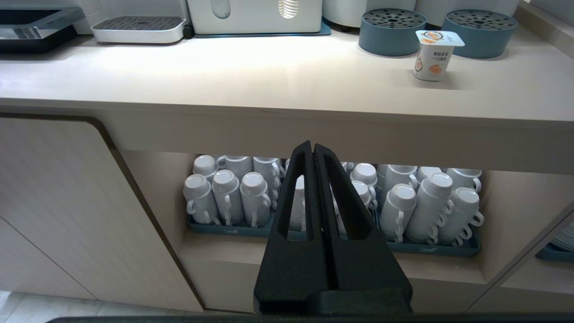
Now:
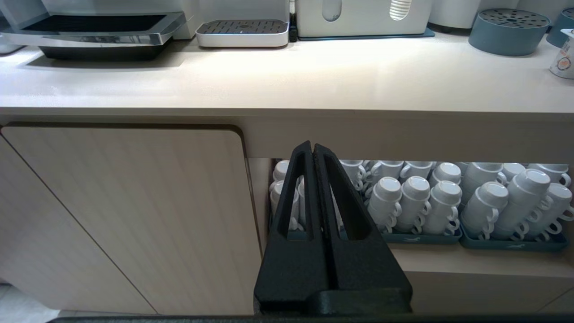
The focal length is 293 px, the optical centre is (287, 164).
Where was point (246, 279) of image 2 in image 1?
[162, 269]
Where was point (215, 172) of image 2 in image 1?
[89, 162]
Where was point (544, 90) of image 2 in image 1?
[391, 91]
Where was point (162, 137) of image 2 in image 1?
[27, 127]
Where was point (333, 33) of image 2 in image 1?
[228, 30]
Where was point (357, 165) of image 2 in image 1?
[270, 162]
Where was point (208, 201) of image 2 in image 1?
[95, 190]
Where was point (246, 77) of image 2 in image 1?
[116, 72]
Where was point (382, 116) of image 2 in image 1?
[218, 112]
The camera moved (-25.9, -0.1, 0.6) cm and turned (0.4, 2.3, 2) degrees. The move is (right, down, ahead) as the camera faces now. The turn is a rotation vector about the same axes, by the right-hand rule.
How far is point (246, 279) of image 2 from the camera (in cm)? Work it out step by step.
Match in image 1: (162, 269)
Lens distortion: small
Corrected for the turn = (162, 269) rotated by (-0.4, -2.3, -2) degrees = (151, 278)
Disparity in x = 151 - 246 = -95 px
Pixels from centre = 151 - 287 = -136 px
Depth = (focal length * move right - pixels from centre * move ahead) / disparity = (293 * (-25.9) - (-136) * 0.6) / (-95) = (-7588.7 - (-81.6)) / (-95) = -7507.1 / (-95) = 79.0 cm
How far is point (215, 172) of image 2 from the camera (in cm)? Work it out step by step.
Match in image 1: (89, 162)
Lens distortion: small
Corrected for the turn = (89, 162) rotated by (-0.4, -2.3, -2) degrees = (71, 171)
Disparity in x = 71 - 215 = -144 px
Pixels from centre = 71 - 287 = -216 px
Depth = (focal length * move right - pixels from centre * move ahead) / disparity = (293 * (-25.9) - (-216) * 0.6) / (-144) = (-7588.7 - (-129.6)) / (-144) = -7459.1 / (-144) = 51.8 cm
